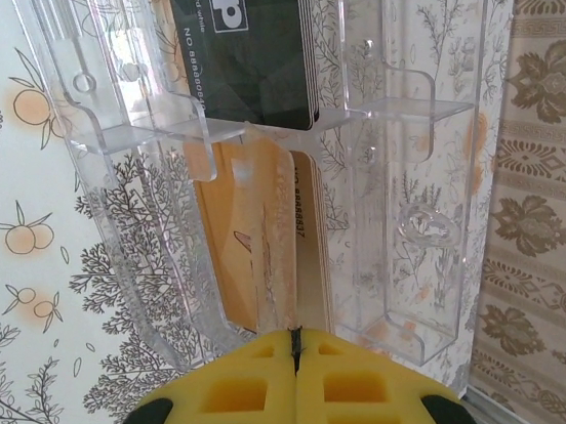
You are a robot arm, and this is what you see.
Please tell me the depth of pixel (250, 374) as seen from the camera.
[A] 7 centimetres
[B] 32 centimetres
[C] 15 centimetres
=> A
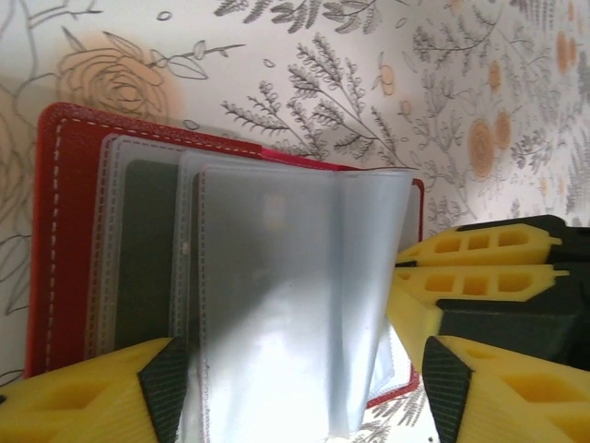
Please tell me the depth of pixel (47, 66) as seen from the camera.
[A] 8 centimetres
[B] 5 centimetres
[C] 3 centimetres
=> A
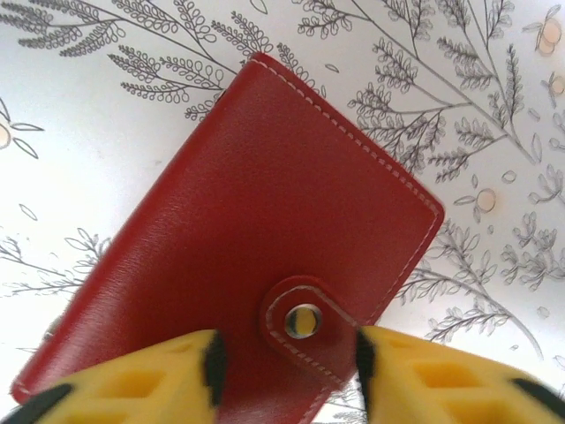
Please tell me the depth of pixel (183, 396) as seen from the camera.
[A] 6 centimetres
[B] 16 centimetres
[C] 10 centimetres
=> A
